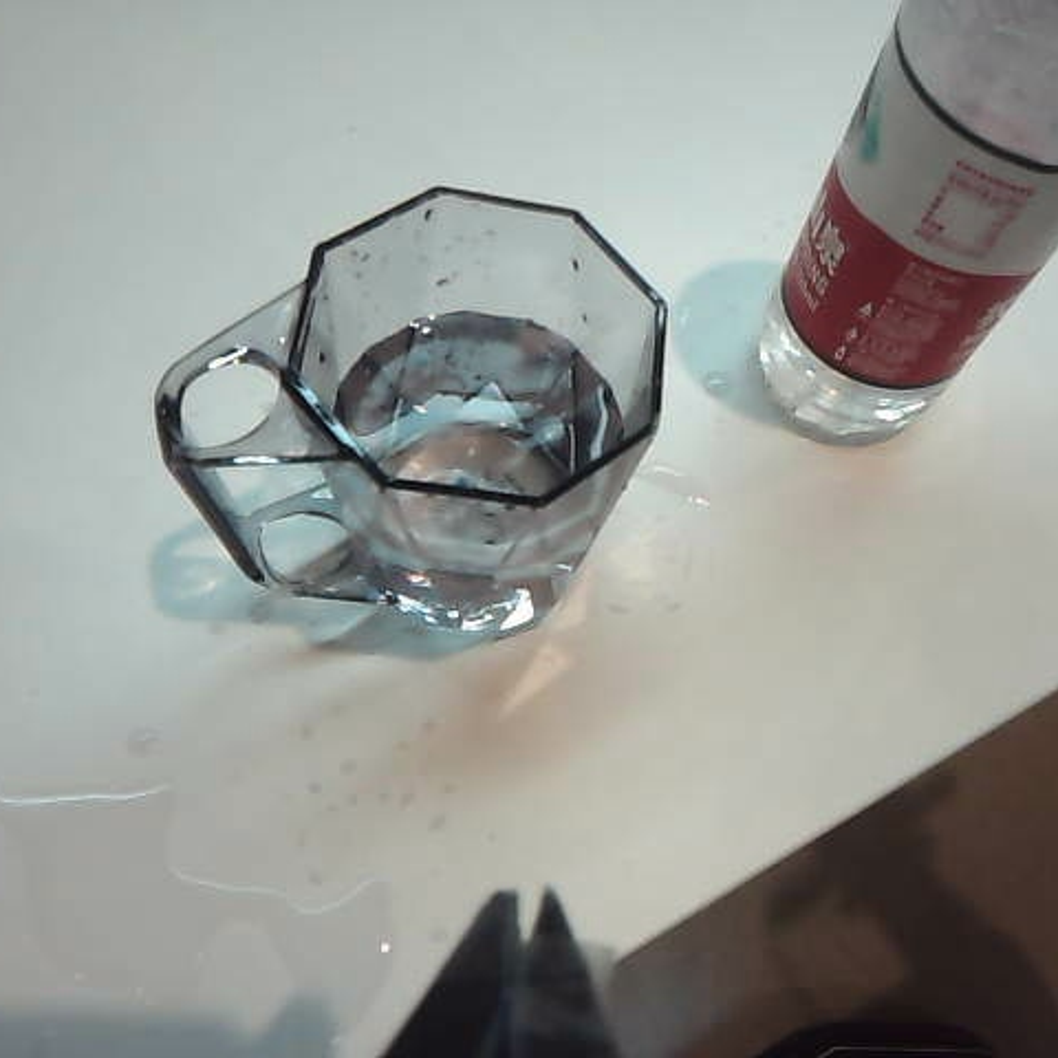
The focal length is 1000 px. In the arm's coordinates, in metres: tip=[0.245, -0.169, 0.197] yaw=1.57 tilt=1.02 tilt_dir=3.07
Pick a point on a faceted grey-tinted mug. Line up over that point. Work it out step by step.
Faceted grey-tinted mug: at (415, 435)
Spot straight below the gripper: (489, 1029)
Gap right in the image ≈ -0.036 m
Gap up in the image ≈ 0.154 m
Image right, in the arm's axes = (cos(yaw), sin(yaw)) = (cos(1.57), sin(1.57)) = (0.001, 1.000)
Image up, in the arm's axes = (-sin(yaw), cos(yaw)) = (-1.000, 0.001)
Move = gap right × image right + gap up × image up = -0.036 × (0.001, 1.000) + 0.154 × (-1.000, 0.001) = (-0.154, -0.036) m
Goal = tip + move = (0.245, -0.169) + (-0.154, -0.036) = (0.091, -0.205) m
Distance to move = √((-0.154)² + (-0.036)²) = 0.158 m
Lined up to begin with (within 0.02 m)? 0.158 ≥ 0.02, so no
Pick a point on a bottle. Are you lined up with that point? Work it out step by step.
Bottle: at (1003, 109)
Spot straight below the gripper: (489, 1029)
Gap right in the image ≈ 0.096 m
Gap up in the image ≈ 0.182 m
Image right, in the arm's axes = (cos(yaw), sin(yaw)) = (cos(1.57), sin(1.57)) = (0.001, 1.000)
Image up, in the arm's axes = (-sin(yaw), cos(yaw)) = (-1.000, 0.001)
Move = gap right × image right + gap up × image up = 0.096 × (0.001, 1.000) + 0.182 × (-1.000, 0.001) = (-0.182, 0.096) m
Goal = tip + move = (0.245, -0.169) + (-0.182, 0.096) = (0.063, -0.073) m
Distance to move = √((-0.182)² + 0.096²) = 0.206 m
Lined up (within 0.02 m)? 0.206 ≥ 0.02, so no
